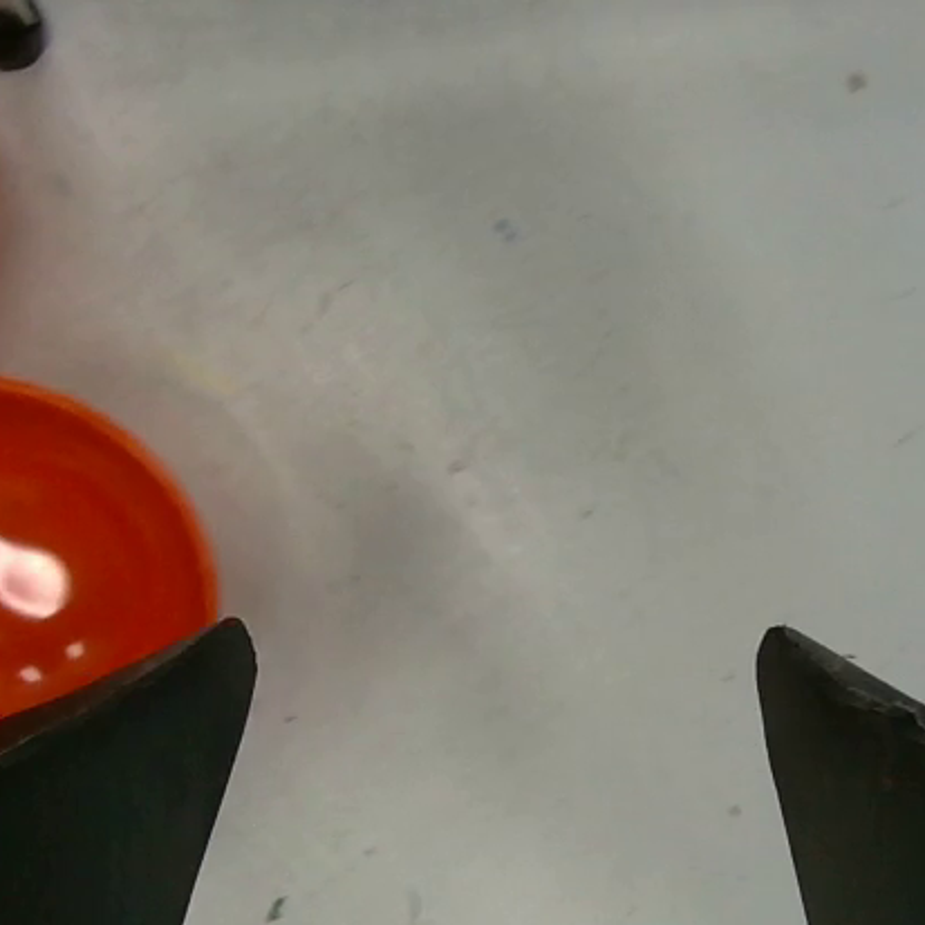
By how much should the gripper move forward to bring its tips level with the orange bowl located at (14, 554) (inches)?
2.5 in

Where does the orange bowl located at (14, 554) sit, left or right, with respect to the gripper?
left

